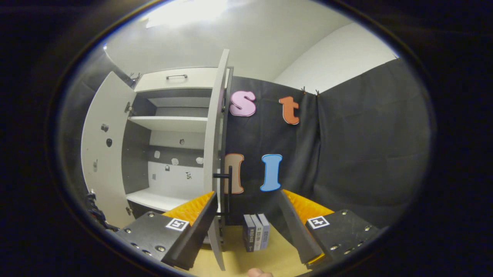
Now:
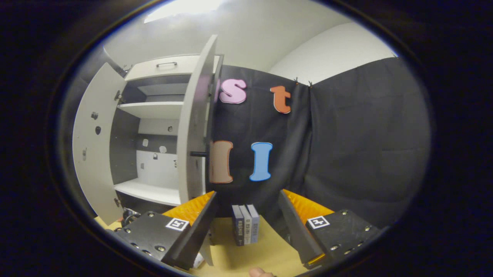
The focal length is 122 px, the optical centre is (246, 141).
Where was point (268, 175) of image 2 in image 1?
[278, 185]
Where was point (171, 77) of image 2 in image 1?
[181, 91]
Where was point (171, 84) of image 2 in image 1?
[182, 97]
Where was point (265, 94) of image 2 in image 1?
[274, 105]
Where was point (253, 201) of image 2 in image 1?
[264, 210]
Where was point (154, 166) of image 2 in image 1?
[166, 177]
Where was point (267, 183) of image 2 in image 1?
[277, 193]
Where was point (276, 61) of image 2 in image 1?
[281, 70]
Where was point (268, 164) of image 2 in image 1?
[278, 175]
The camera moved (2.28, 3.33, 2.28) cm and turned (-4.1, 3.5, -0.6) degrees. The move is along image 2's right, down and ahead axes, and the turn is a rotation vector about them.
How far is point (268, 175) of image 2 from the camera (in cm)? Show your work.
Match in image 1: (278, 185)
Lens distortion: too large to triangulate
Depth ≈ 87.7 cm
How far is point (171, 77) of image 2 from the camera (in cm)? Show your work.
Match in image 1: (181, 91)
Lens distortion: too large to triangulate
Depth ≈ 44.6 cm
